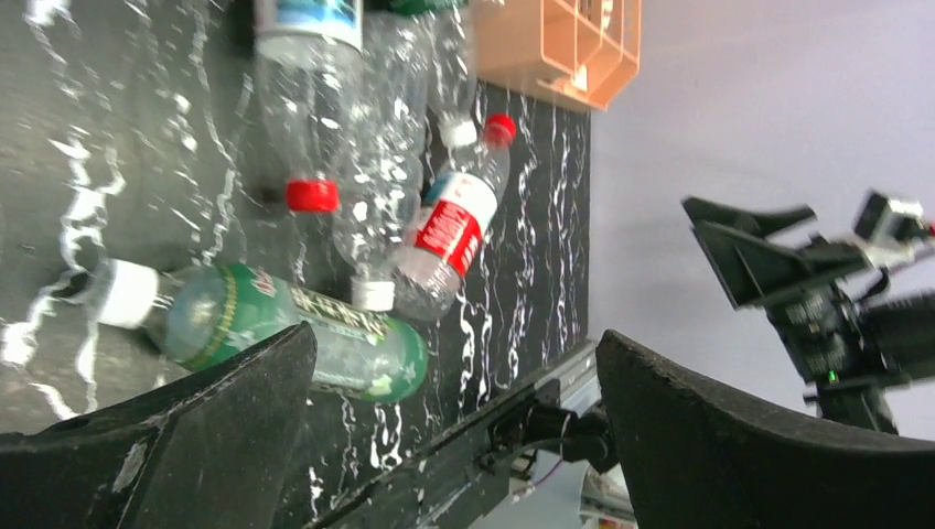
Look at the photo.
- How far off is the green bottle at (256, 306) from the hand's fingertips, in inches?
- Approximately 6 inches.
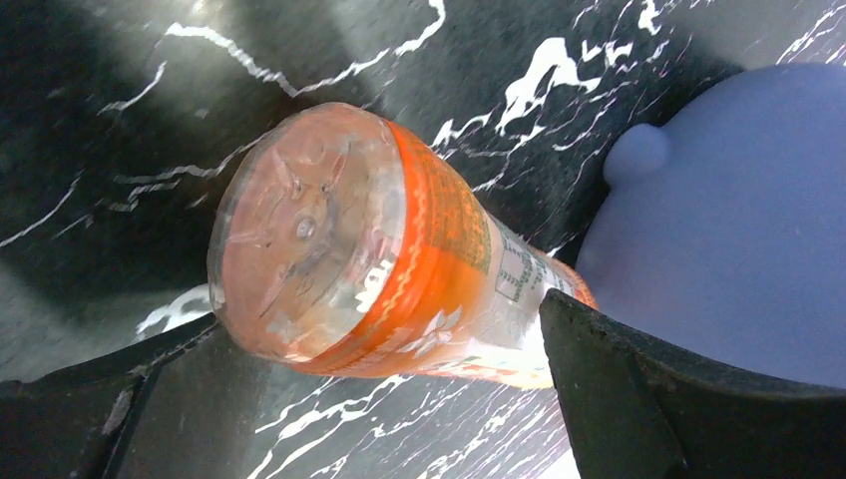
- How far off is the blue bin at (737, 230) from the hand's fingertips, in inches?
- Approximately 6 inches.
